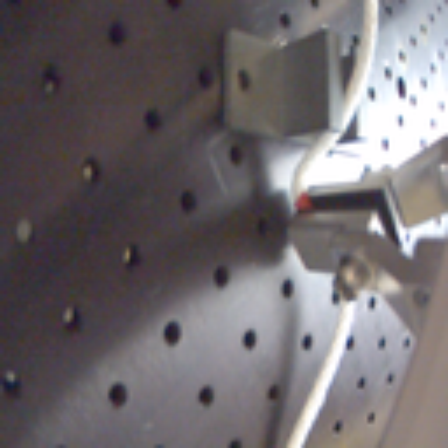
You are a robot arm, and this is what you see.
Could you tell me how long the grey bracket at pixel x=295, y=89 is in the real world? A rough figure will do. 42 millimeters
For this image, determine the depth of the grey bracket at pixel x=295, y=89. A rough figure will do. 138 millimeters
